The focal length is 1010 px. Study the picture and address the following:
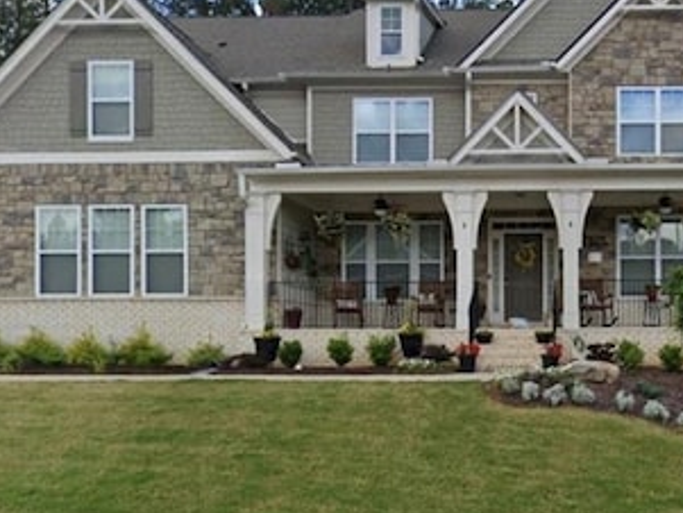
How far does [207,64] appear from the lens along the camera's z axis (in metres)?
19.1

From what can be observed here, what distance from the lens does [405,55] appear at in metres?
21.6

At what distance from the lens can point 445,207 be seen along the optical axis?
1932 centimetres

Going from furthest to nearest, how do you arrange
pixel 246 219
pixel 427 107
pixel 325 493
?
1. pixel 427 107
2. pixel 246 219
3. pixel 325 493

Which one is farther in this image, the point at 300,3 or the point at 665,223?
the point at 300,3

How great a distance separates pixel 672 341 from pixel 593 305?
10.4 feet

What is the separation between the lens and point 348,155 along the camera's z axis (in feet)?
69.5

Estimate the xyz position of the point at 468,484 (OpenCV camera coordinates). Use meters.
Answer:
(1.15, 2.08, 9.32)

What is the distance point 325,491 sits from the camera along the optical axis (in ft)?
29.7

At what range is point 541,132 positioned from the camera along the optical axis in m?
18.9

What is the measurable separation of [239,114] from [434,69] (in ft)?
16.0

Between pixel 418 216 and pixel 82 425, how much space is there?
35.9ft

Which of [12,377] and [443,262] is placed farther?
[443,262]

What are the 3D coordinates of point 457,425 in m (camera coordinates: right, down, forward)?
(1.28, 1.88, 11.39)

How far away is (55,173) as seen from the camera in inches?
744

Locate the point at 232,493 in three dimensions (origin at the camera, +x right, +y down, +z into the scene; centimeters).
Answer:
(-97, 210, 894)

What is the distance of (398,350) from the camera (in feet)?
55.1

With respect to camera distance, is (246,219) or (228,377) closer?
(228,377)

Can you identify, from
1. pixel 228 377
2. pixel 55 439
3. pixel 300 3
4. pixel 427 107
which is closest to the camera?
pixel 55 439

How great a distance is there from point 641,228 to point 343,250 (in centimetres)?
589

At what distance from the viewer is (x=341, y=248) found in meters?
21.0

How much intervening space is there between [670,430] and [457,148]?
9507 mm

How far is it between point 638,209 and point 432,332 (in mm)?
5686
